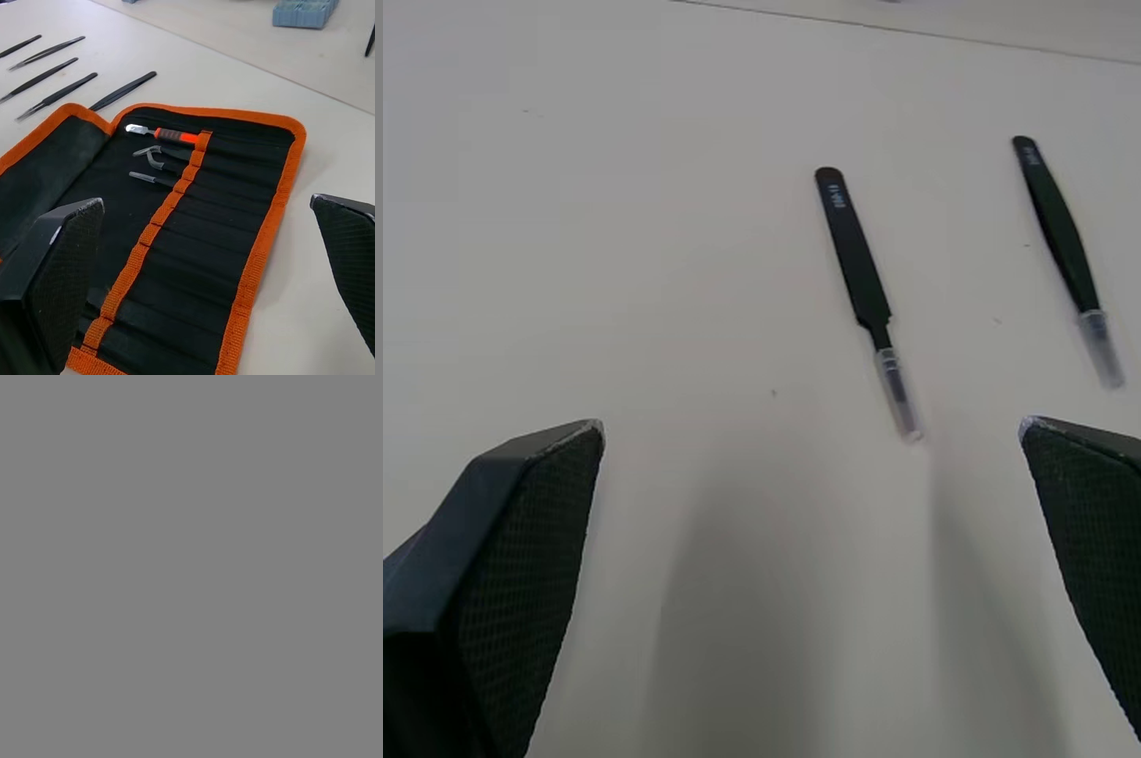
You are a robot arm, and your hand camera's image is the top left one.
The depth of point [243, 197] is 20.4 cm.
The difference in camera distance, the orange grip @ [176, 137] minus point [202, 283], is 8.2 cm.
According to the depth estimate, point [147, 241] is 19.1 cm from the camera.
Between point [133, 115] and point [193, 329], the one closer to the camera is point [193, 329].
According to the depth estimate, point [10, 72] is 42.1 cm from the camera.
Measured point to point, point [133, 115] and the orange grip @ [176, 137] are 5.8 cm apart.
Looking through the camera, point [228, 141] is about 23.9 cm away.
